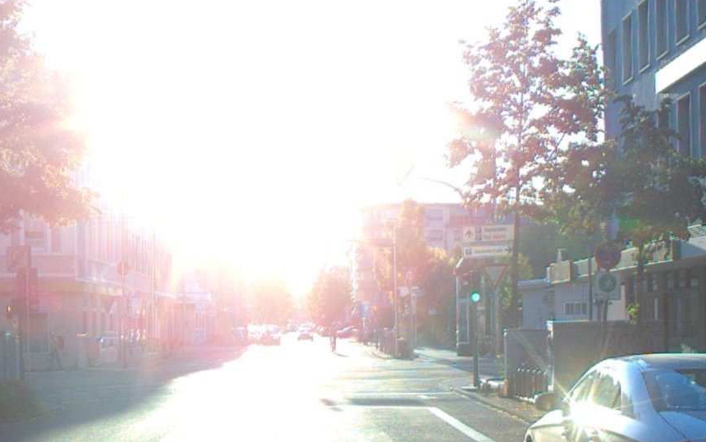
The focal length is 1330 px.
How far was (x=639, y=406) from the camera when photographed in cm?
865

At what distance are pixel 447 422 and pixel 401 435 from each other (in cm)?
304

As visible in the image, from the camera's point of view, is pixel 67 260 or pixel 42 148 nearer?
pixel 42 148

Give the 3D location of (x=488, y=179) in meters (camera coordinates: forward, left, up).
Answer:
(31.41, -3.13, 0.91)

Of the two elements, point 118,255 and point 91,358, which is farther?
point 118,255

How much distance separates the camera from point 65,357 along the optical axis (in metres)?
57.8

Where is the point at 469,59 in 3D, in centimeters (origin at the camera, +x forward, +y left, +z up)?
(3269, -280, 370)

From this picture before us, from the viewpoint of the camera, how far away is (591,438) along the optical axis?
30.7ft

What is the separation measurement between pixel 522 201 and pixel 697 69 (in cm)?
505

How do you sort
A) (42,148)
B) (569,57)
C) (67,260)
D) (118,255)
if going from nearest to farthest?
1. (42,148)
2. (569,57)
3. (67,260)
4. (118,255)

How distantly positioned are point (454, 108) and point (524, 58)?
2010mm

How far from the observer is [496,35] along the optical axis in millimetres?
32265

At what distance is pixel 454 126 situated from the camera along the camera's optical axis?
32.8m

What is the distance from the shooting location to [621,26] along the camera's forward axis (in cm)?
3975

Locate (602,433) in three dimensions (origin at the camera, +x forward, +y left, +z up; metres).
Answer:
(9.16, -1.71, -1.39)

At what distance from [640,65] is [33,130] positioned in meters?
18.5

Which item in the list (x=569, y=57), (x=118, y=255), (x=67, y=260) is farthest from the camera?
(x=118, y=255)

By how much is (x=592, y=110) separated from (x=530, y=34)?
238 centimetres

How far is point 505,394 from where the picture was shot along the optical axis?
1196 inches

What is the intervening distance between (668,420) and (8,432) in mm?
15952

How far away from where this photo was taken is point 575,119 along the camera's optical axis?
31780 mm

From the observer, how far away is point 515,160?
3105cm
